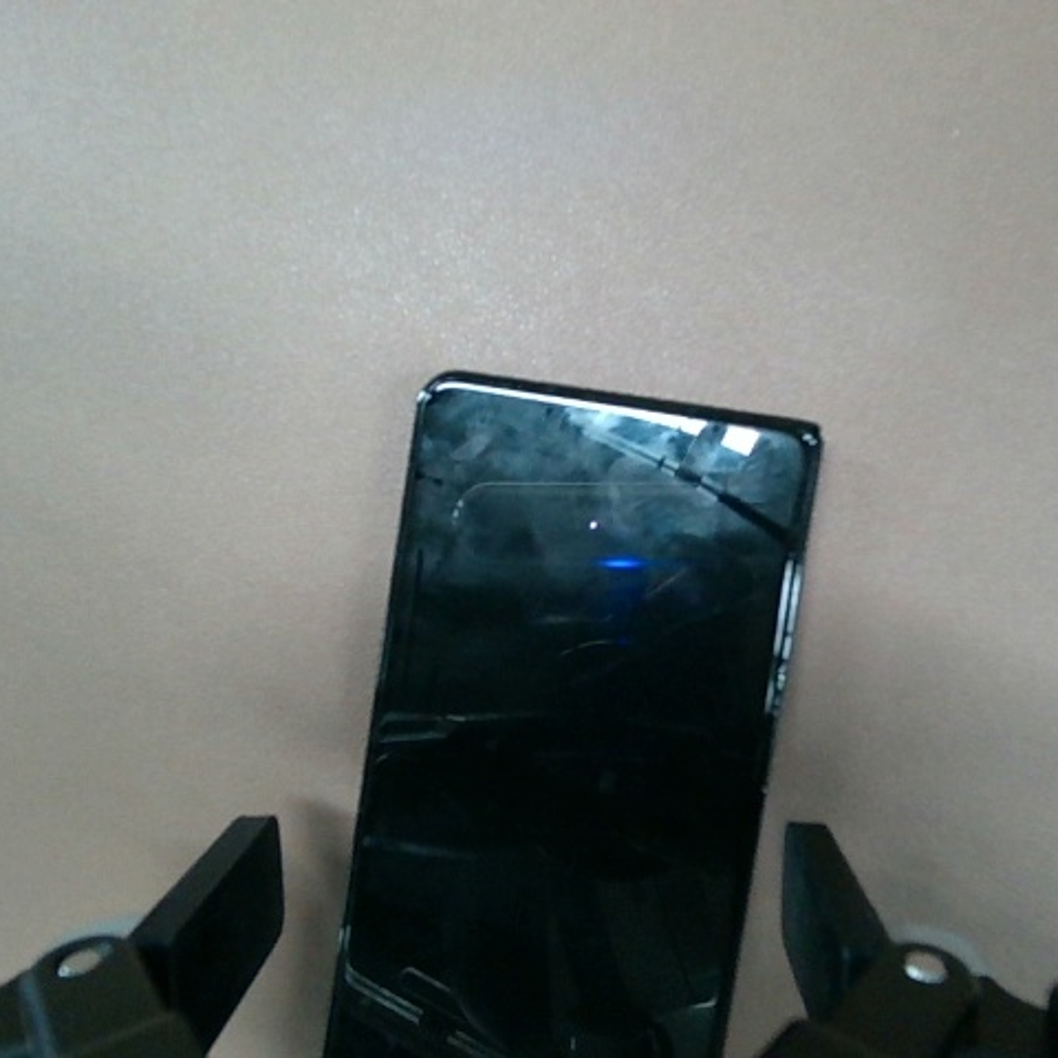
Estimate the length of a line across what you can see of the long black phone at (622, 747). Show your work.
True span ≈ 7.1 cm
Endpoints: (374, 711), (768, 769)
Apparent span = √((768 - 374)² + (769 - 711)²) = 398 px
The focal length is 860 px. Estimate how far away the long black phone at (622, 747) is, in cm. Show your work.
Distance = focal length × true span / apparent span = 860 × 7.1 / 398 = 15.3 cm
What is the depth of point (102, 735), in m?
0.165
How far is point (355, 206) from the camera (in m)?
0.159
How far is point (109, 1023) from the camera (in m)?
0.096
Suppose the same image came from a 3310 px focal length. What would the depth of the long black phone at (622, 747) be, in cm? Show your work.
Distance = focal length × true span / apparent span = 3310 × 7.1 / 398 = 59.0 cm
